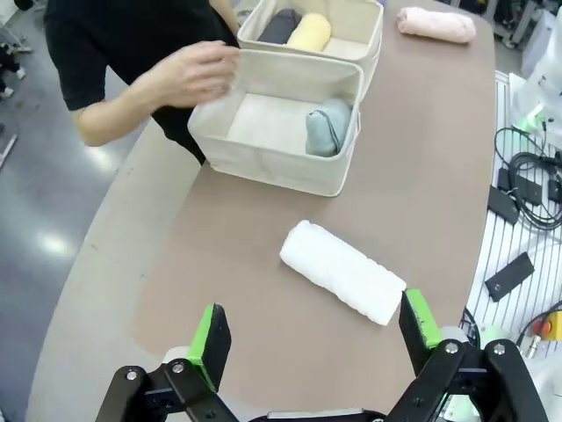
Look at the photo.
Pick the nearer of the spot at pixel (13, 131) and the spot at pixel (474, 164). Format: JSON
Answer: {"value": "spot at pixel (474, 164)"}
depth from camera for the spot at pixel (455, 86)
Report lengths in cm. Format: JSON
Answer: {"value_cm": 65.4}
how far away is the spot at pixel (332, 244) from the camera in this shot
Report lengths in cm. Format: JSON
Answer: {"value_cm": 50.7}
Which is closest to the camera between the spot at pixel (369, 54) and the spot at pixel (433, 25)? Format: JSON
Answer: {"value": "spot at pixel (369, 54)"}
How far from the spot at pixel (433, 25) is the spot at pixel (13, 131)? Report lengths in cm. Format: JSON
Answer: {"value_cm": 325.0}
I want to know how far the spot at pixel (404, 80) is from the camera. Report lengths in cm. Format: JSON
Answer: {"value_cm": 67.5}
